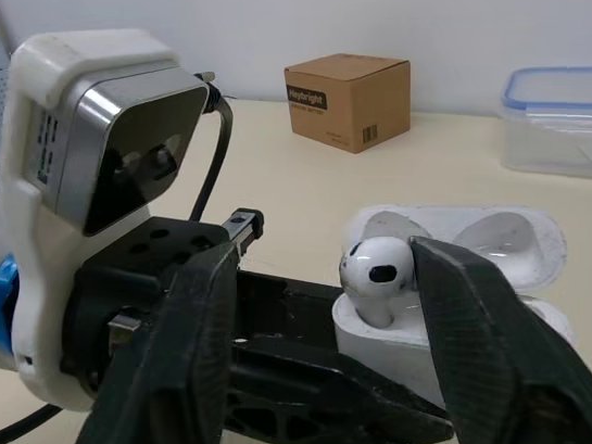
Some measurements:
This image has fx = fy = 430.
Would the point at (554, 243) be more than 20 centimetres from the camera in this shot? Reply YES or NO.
NO
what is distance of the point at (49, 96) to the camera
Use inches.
3.5 inches
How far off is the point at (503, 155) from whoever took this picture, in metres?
0.450 metres
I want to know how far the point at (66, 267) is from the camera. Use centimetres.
12.1 centimetres
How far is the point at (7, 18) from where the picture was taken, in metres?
1.034 metres
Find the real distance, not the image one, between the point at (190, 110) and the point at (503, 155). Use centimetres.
41.4 centimetres
